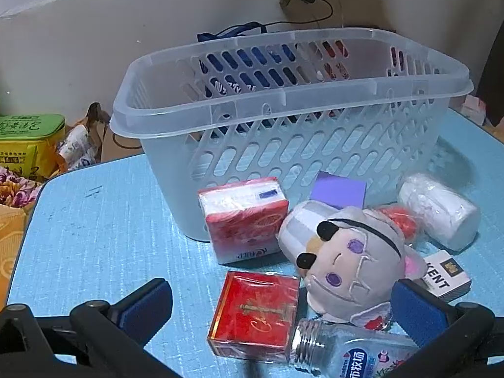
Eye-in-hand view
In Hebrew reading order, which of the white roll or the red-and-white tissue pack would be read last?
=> the red-and-white tissue pack
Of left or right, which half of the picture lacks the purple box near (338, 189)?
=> left
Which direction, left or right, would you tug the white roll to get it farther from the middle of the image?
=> right
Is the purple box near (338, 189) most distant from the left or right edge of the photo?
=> left
